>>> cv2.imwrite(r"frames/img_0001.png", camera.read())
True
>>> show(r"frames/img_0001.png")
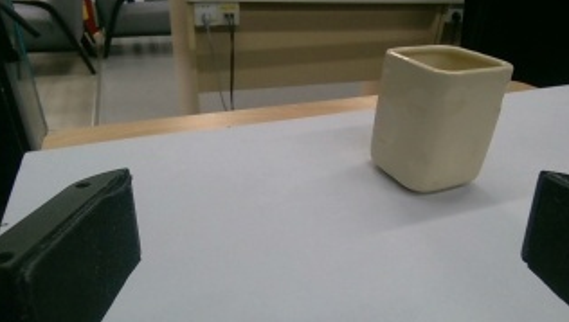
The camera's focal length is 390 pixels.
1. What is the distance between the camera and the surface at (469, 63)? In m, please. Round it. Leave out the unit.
0.34
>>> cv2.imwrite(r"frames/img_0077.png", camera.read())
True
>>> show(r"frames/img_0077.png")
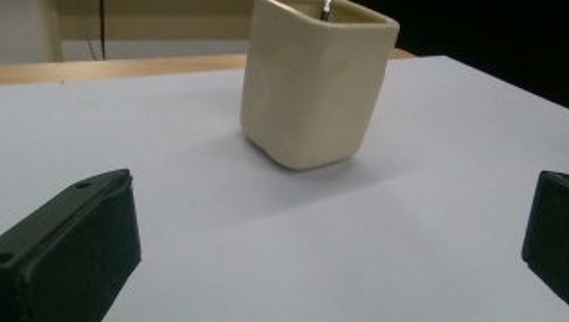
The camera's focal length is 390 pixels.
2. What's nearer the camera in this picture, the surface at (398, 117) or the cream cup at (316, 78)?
cream cup at (316, 78)
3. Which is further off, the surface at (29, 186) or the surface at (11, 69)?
surface at (11, 69)
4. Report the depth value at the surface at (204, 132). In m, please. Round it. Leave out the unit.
0.32
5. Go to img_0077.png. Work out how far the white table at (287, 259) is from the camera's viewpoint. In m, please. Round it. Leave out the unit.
0.22
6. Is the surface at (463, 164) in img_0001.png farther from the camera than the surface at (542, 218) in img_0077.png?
Yes
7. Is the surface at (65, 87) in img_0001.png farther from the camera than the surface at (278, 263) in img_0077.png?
Yes
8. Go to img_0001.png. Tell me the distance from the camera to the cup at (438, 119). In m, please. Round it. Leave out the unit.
0.30
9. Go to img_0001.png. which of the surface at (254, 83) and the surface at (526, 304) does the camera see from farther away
surface at (254, 83)
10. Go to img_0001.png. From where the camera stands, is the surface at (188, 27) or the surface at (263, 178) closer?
surface at (263, 178)
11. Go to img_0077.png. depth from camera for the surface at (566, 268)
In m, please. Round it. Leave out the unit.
0.08
